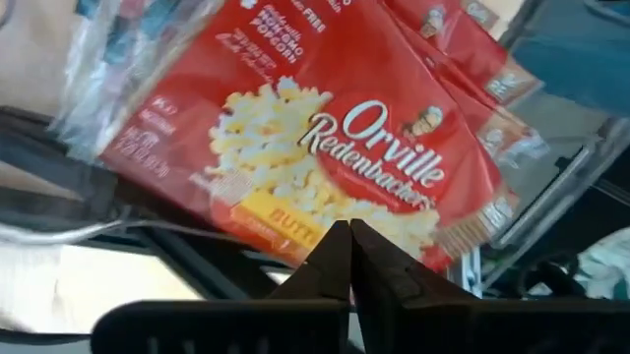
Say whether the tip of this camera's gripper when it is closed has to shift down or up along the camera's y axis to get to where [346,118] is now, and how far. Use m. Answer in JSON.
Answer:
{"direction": "up", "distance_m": 0.047}

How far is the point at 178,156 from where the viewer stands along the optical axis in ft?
0.429

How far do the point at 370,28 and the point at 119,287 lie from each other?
0.878 feet

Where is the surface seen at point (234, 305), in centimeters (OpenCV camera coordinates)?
(-0.9, 1.4, 3.5)

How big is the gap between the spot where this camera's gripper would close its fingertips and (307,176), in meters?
0.045

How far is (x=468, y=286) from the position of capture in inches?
7.98

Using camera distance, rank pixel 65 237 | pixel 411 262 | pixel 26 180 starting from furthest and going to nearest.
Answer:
pixel 26 180 > pixel 65 237 > pixel 411 262

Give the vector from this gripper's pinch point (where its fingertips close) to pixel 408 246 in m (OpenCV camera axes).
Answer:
(0.037, 0.016, 0.058)

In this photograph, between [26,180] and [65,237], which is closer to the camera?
[65,237]

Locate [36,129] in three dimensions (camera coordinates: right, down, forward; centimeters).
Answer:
(-14.8, -2.7, 16.6)

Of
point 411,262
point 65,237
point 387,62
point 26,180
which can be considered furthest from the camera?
point 26,180

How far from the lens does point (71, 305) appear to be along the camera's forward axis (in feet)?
0.830

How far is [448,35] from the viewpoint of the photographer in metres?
0.153

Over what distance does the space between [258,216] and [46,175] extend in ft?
0.401

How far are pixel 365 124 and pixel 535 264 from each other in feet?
1.131

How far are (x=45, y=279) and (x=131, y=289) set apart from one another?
0.188 feet

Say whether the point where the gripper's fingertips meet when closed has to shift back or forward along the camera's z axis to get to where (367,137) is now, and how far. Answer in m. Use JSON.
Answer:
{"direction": "forward", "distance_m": 0.038}

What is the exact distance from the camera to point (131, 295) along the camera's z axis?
0.264 metres

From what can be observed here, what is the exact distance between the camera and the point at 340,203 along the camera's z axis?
153mm

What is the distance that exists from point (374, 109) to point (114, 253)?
8.62 inches

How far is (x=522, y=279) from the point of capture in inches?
14.50

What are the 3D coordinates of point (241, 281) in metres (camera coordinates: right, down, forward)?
(-0.034, 0.046, 0.145)

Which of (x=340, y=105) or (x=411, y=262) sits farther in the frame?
(x=340, y=105)

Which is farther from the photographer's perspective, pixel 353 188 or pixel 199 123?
pixel 353 188

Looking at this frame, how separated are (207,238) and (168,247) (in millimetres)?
18

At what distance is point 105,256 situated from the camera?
237 mm

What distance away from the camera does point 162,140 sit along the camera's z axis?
0.417ft
